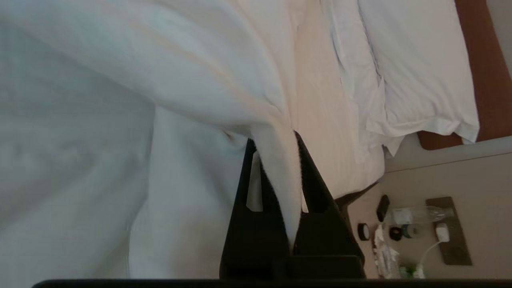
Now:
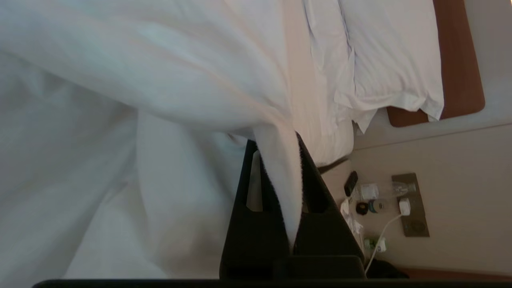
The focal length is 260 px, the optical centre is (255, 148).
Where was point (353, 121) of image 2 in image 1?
[383, 145]
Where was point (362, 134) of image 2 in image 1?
[392, 156]
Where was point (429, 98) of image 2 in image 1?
[463, 121]
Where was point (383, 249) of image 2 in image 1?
[421, 277]
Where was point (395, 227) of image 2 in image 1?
[433, 254]
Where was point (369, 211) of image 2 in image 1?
[404, 236]
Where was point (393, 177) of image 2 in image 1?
[427, 200]
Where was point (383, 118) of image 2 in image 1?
[413, 141]
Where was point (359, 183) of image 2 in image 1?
[391, 207]
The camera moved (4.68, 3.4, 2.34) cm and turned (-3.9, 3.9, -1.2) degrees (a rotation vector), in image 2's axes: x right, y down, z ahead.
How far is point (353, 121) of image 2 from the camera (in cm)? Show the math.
Match in image 1: (383, 145)
Lens distortion: small
Corrected for the turn = (383, 145) rotated by (3.9, -3.9, 1.2) degrees = (362, 130)
Parallax in x = 362 − 353 = 9 px, too small to triangulate
Depth ≈ 107.8 cm
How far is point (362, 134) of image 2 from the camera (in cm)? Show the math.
Match in image 1: (392, 156)
Lens distortion: small
Corrected for the turn = (392, 156) rotated by (3.9, -3.9, 1.2) degrees = (370, 141)
Parallax in x = 370 − 362 = 8 px, too small to triangulate
Depth ≈ 115.5 cm
